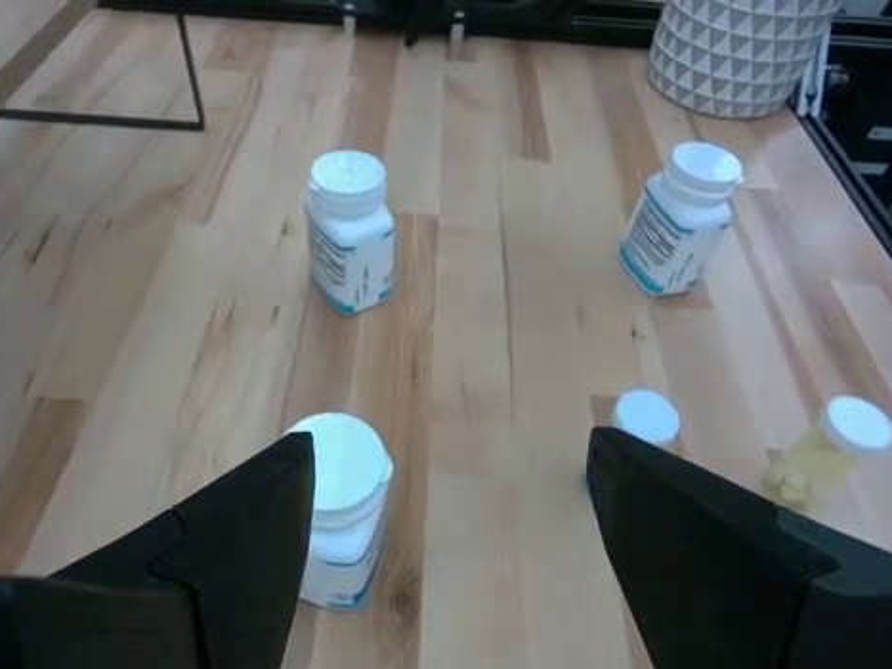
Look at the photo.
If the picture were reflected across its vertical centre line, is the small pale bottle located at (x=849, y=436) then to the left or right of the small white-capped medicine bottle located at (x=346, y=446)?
Left.
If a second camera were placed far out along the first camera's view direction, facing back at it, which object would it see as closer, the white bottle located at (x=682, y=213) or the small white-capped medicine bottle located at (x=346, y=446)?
The white bottle.
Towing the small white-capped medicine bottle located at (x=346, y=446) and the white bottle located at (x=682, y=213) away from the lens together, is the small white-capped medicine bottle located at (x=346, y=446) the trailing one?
Yes.
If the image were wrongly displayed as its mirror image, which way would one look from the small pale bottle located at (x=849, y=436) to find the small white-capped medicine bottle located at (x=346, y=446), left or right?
Right.
